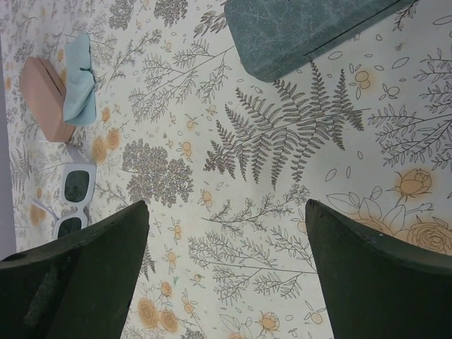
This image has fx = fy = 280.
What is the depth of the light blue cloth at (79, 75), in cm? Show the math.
True size: about 14.0 cm
Edge pixels: (79, 35), (79, 125)
Size in the image = 125 - 35 = 90 px
Distance = focal length * true size / size in the image = 280 * 14.0 / 90 = 43.6 cm
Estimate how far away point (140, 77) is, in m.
0.344
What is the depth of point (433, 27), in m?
0.176
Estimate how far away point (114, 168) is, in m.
0.387
